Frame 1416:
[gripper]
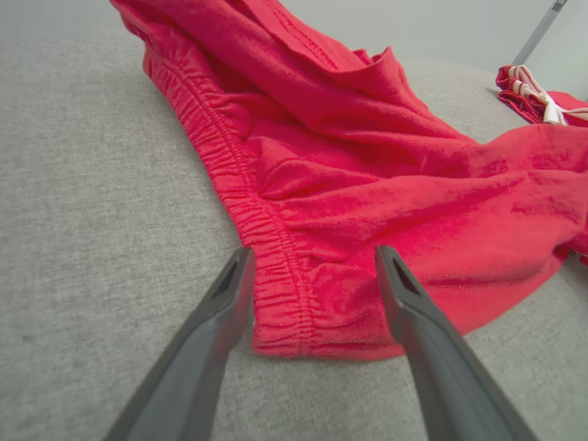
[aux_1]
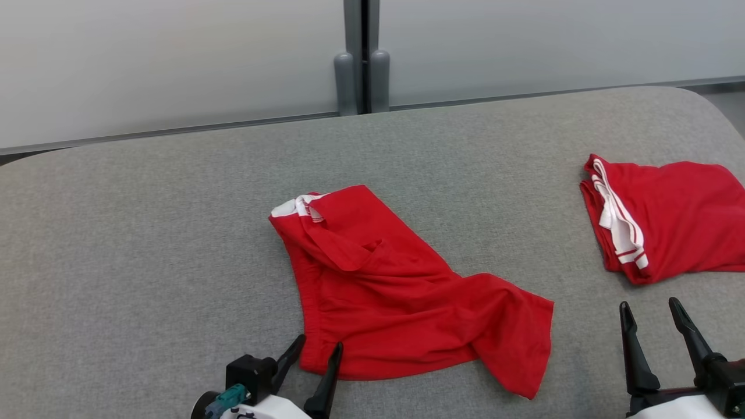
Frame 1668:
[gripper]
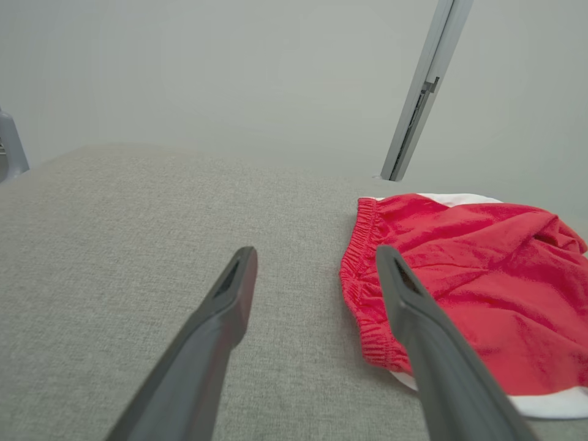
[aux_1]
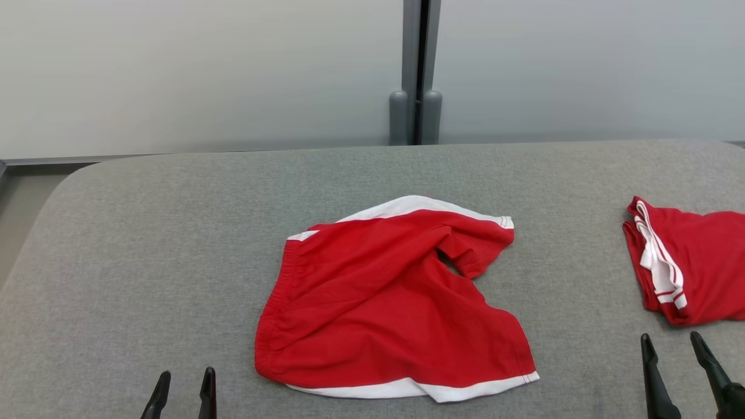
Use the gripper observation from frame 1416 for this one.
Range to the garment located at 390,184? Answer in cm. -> about 13.1 centimeters
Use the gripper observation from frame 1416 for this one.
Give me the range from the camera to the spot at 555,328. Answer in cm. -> about 14.2 centimeters
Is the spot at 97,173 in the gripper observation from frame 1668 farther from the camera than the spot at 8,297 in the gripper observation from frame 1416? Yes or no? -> yes
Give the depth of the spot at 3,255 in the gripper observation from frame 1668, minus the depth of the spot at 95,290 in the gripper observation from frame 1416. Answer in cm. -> 13.1 centimeters
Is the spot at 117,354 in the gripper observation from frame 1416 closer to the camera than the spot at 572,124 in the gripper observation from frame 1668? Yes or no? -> yes
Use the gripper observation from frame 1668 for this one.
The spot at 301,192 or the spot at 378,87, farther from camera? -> the spot at 378,87
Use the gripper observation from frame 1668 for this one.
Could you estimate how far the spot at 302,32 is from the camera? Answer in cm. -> about 66.4 centimeters
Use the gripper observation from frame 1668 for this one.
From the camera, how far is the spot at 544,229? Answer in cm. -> about 28.1 centimeters
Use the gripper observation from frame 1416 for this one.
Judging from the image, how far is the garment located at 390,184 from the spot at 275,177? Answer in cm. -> about 5.1 centimeters
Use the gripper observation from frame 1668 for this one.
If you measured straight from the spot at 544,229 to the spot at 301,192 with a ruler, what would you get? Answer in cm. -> about 27.0 centimeters
